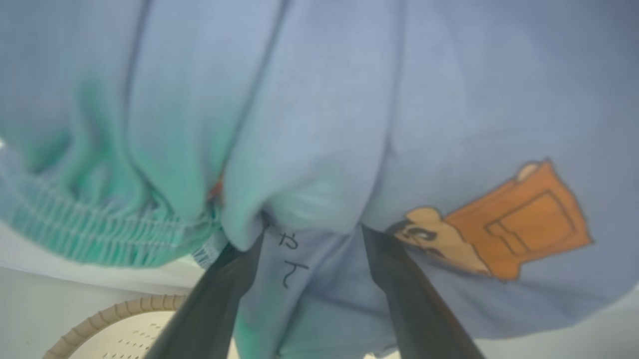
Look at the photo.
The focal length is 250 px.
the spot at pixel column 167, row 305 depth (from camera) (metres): 0.164
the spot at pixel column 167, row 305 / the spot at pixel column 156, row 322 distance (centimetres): 2.9
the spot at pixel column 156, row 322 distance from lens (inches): 6.9
